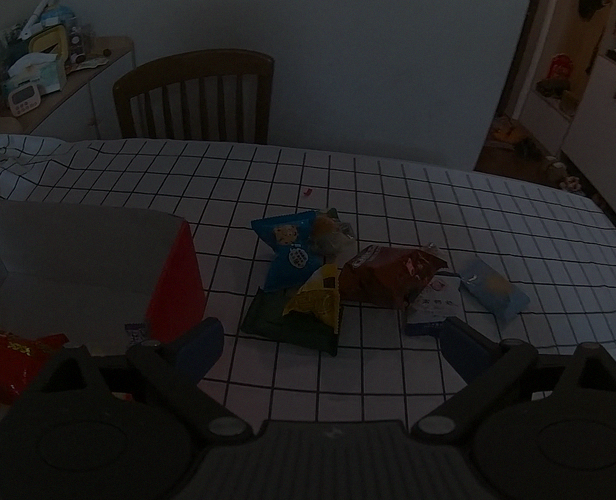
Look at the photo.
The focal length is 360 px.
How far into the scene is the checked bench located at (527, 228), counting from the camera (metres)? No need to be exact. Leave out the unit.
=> 0.46
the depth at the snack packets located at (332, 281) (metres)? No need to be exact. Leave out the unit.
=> 0.30
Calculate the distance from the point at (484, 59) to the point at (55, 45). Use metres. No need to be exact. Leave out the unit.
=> 1.35
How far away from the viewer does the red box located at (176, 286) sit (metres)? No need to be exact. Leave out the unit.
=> 0.25
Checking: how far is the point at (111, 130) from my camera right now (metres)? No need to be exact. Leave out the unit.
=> 0.90
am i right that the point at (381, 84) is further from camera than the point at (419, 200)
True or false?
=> true
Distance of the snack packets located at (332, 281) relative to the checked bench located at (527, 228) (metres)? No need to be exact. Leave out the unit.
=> 0.35
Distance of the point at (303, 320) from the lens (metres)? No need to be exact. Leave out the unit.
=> 0.32
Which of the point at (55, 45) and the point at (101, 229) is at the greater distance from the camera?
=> point at (55, 45)
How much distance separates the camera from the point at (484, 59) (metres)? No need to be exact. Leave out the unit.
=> 0.97
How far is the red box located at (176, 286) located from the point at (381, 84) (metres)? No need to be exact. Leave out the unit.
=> 1.05
